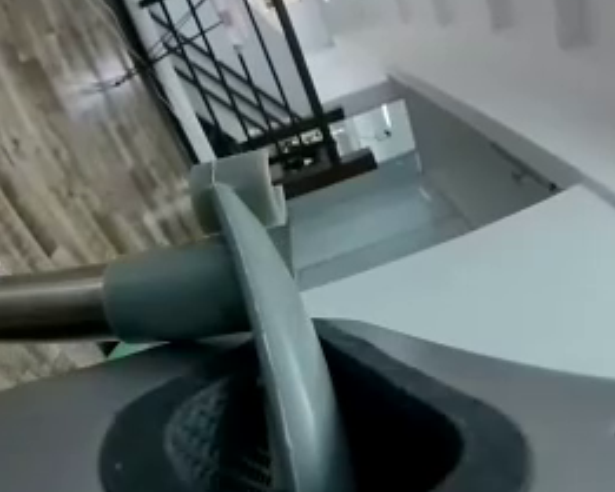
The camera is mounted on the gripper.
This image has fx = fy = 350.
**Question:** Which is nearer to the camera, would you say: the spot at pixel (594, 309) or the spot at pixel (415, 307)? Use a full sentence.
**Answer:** When the spot at pixel (594, 309) and the spot at pixel (415, 307) are compared by distance to the camera, the closer is the spot at pixel (594, 309).

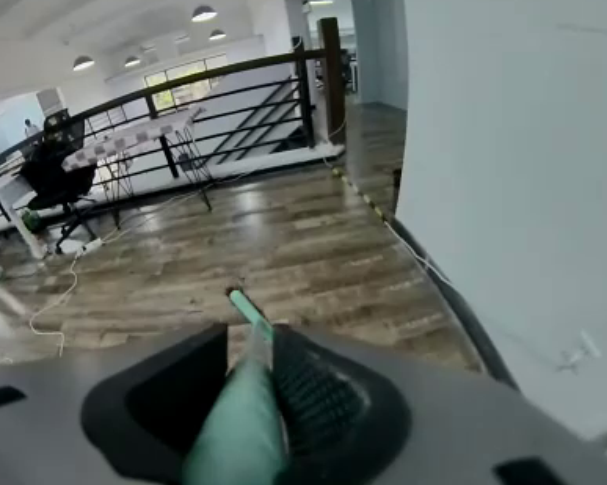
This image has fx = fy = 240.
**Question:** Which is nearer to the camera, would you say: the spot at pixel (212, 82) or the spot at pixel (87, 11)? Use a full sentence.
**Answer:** When the spot at pixel (212, 82) and the spot at pixel (87, 11) are compared by distance to the camera, the closer is the spot at pixel (212, 82).

